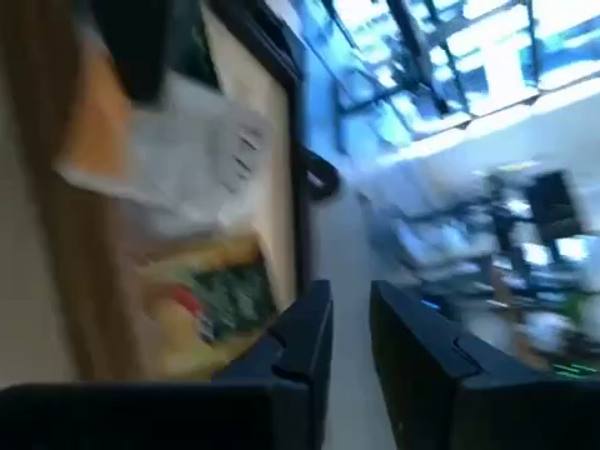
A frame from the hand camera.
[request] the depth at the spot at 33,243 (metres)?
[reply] 0.199 m or so.
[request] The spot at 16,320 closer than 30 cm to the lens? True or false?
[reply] True.
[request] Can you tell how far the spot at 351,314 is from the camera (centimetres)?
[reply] Depth: 260.7 cm.
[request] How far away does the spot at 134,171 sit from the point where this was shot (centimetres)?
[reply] 19.3 cm from the camera.
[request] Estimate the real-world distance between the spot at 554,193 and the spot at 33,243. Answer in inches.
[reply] roughly 135.8 in
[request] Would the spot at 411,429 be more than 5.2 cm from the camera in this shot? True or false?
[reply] True.
